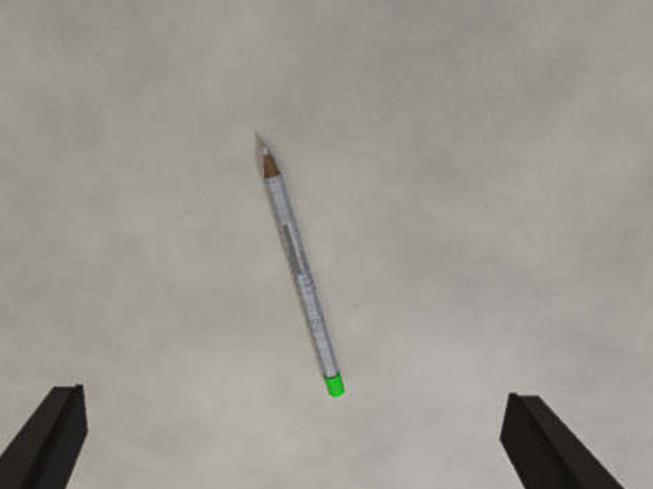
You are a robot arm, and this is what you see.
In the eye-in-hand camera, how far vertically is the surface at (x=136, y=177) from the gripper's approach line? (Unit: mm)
up 29
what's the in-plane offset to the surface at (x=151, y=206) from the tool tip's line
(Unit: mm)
left 54, then up 16
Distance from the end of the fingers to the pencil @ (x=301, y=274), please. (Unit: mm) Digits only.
101
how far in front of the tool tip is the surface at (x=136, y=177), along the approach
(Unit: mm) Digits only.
105
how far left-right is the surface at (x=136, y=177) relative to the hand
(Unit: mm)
left 60
